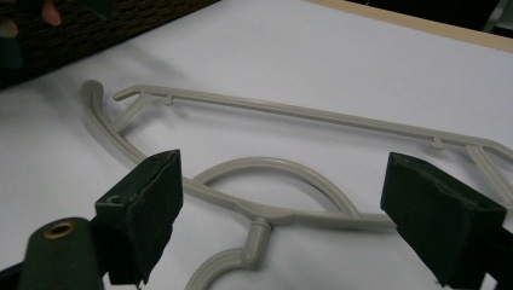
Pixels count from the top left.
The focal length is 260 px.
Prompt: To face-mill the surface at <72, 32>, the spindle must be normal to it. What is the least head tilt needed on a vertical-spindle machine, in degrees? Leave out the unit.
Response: 89

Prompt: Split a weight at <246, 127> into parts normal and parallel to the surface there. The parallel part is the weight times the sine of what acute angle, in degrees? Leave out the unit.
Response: 0

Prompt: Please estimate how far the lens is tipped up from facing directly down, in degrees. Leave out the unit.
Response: 42

